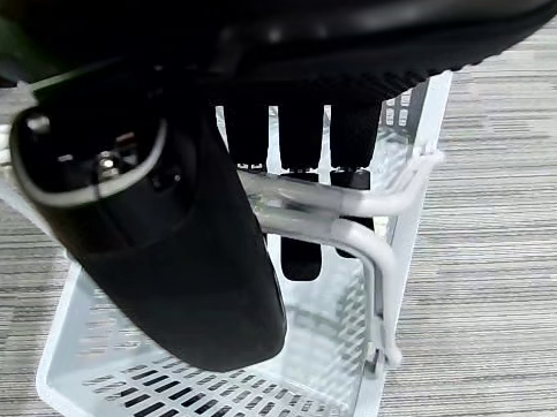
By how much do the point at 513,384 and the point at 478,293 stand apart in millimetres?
151

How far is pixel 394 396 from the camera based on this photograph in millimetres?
563

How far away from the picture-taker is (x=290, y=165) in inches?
5.08

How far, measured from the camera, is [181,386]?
0.997ft

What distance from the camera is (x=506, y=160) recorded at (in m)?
0.769

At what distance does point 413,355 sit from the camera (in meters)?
0.592

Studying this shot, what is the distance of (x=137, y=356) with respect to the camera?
0.329 m

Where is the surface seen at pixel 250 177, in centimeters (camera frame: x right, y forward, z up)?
(-0.8, 10.4, 0.9)

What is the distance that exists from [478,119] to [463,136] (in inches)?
2.68

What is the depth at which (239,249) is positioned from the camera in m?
0.068

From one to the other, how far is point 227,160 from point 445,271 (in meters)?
0.689

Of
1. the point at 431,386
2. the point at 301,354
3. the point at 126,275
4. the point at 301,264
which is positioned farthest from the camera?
the point at 431,386

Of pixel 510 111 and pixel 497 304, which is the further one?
pixel 510 111

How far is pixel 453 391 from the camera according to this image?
568 millimetres

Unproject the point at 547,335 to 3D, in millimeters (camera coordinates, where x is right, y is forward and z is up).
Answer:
(463, 605, -220)

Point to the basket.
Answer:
(193,407)

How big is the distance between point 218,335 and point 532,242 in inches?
30.97

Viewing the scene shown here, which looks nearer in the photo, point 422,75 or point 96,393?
point 422,75
